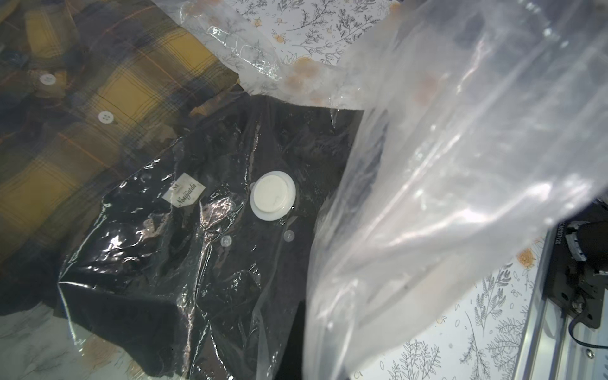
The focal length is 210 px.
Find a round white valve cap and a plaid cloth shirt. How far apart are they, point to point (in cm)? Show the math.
Round white valve cap: pixel (273, 194), depth ≈ 21.9 cm
Plaid cloth shirt: pixel (108, 75), depth ≈ 21.9 cm
Offset across the image ≈ 20.5 cm
Depth offset = 21.9 - 21.9 = 0.0 cm
Distance = √(offset across the image² + depth offset²) = √(20.5² + 0.0²) = 20.5 cm
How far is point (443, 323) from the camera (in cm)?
24.9
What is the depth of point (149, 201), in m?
0.205
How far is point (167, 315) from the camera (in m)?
0.187
